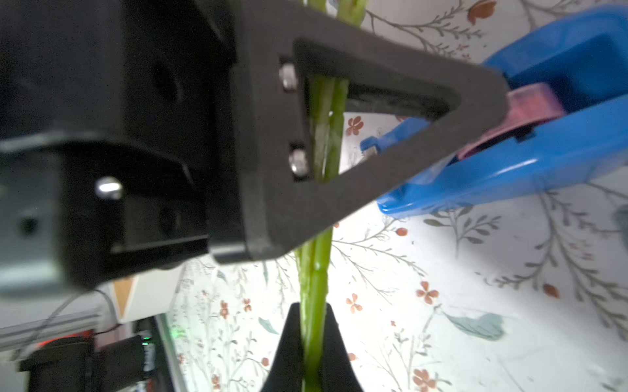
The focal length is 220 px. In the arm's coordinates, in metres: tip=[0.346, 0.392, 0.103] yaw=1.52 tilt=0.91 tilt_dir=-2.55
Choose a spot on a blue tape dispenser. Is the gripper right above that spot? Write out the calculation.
Blue tape dispenser: at (560, 159)
Spot straight below the gripper: (383, 288)
Offset right in the picture ≈ 0.088 m
Offset up in the picture ≈ 0.059 m
Picture right, in the arm's axes = (cos(yaw), sin(yaw)) = (cos(1.52), sin(1.52)) = (0.051, 0.999)
Picture up, in the arm's axes = (-sin(yaw), cos(yaw)) = (-0.999, 0.051)
Move = offset right * picture right + offset up * picture up = 0.088 * (0.051, 0.999) + 0.059 * (-0.999, 0.051) = (-0.054, 0.091) m
Goal = tip + move = (0.346, 0.392) + (-0.054, 0.091) = (0.292, 0.483) m
Length of the move = sqrt((-0.054)^2 + 0.091^2) = 0.106 m
Lined up (within 0.02 m)? 0.106 >= 0.02, so no
